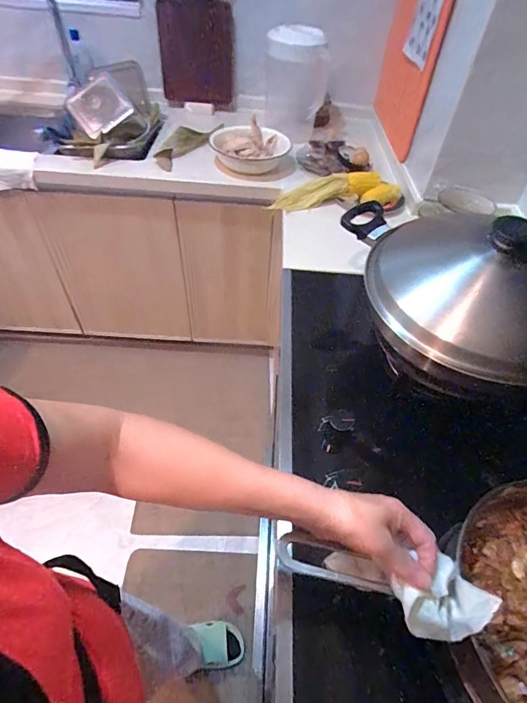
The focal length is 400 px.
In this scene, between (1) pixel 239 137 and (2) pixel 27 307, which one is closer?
(1) pixel 239 137

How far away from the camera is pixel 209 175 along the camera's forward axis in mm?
1151

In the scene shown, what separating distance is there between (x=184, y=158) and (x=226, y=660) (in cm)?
140.3

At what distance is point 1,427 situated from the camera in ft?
0.826

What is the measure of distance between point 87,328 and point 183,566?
104.9 centimetres

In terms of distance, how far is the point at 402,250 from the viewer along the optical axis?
63.2 centimetres

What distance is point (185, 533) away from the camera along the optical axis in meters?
1.259

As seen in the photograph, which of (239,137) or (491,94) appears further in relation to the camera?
(239,137)

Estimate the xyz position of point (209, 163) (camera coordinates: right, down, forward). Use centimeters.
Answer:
(-15.8, -54.7, 115.3)

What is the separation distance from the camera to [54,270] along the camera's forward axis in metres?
1.503

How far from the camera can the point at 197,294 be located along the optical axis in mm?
1609

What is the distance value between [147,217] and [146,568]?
108.6 cm

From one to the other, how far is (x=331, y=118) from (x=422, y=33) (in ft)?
1.607

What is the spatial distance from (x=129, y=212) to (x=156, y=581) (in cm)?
112.7

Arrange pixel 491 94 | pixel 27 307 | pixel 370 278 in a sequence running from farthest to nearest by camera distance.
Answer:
pixel 27 307 > pixel 491 94 > pixel 370 278

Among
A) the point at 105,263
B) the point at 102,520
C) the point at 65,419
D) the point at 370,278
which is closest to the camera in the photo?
the point at 65,419

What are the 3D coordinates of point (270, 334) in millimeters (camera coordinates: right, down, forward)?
(28, -71, 1675)

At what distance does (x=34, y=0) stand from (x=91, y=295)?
1.070m

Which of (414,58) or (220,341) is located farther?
(220,341)

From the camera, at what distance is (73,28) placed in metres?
1.572

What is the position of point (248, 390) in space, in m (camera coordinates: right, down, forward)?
(-0.071, 0.180, 1.832)

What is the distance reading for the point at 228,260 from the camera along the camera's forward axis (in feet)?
4.756

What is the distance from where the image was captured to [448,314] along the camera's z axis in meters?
0.589
